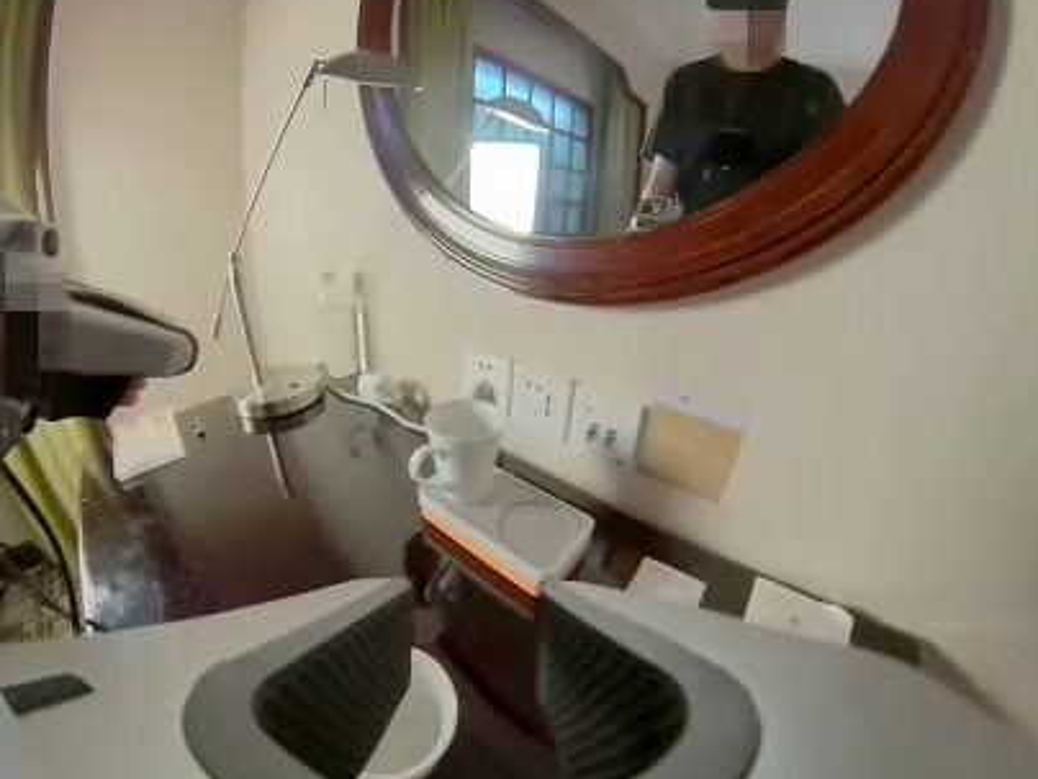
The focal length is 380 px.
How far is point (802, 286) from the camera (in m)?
0.273
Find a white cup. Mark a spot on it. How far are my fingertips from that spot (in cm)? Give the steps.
Where the fingertips would meet: at (454, 566), depth ≈ 10.7 cm
White cup: at (458, 456), depth ≈ 37.5 cm
Ahead = object depth - fingertip depth = 37.5 - 10.7 = 26.8 cm
Right of the fingertips ≈ -1.3 cm
Down from the fingertips ≈ 1.7 cm
Distance = √(ahead² + right² + down²) = √(26.8² + (-1.3)² + 1.7²) = 26.9 cm
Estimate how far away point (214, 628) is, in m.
0.058
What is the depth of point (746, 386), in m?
0.332
